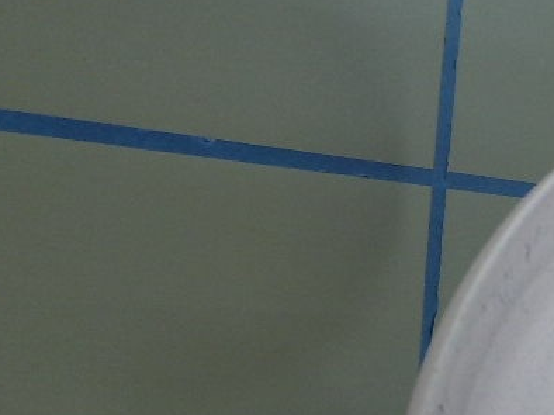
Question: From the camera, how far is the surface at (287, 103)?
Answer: 0.345 metres.

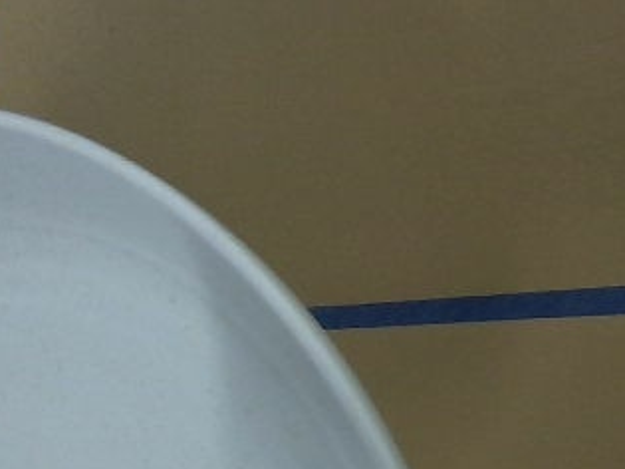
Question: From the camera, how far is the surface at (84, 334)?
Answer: 0.183 metres.

